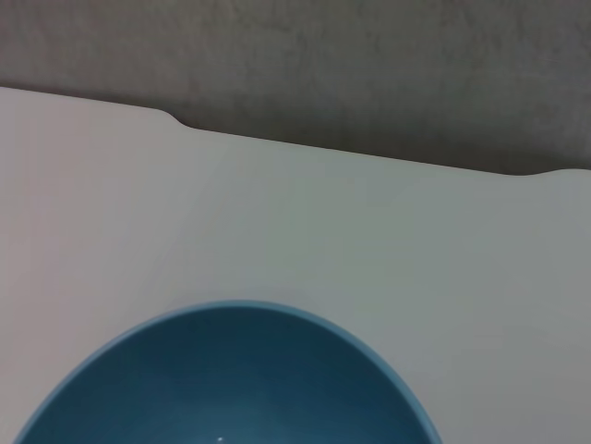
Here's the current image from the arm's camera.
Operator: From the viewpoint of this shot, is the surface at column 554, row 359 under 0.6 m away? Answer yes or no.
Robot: Yes.
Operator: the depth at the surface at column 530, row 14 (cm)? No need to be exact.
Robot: ~42 cm.
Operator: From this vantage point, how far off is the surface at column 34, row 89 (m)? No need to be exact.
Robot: ~0.63 m.
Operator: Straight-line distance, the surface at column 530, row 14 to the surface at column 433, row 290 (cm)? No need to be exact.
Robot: ~22 cm.
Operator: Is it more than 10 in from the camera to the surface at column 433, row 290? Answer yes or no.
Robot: Yes.
